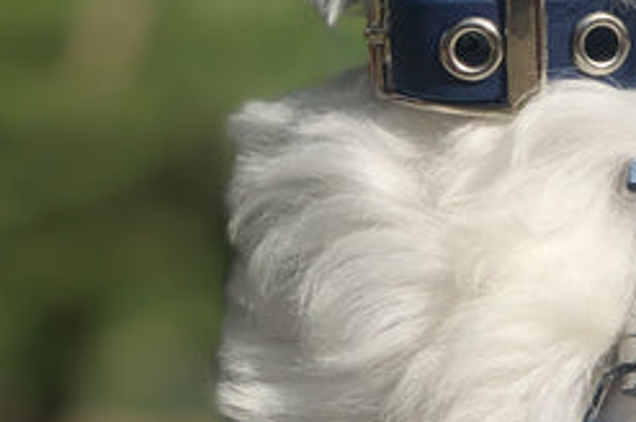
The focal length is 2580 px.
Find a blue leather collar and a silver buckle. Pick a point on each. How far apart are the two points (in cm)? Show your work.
Blue leather collar: pixel (603, 34), depth ≈ 44.7 cm
Silver buckle: pixel (513, 34), depth ≈ 44.5 cm
Offset in the image plane ≈ 1.6 cm
Depth offset = 44.7 - 44.5 = 0.2 cm
Distance = √(offset in the image plane² + depth offset²) = √(1.6² + 0.2²) = 1.6 cm
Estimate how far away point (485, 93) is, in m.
0.444
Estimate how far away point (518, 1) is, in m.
0.445
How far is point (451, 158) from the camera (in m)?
0.445
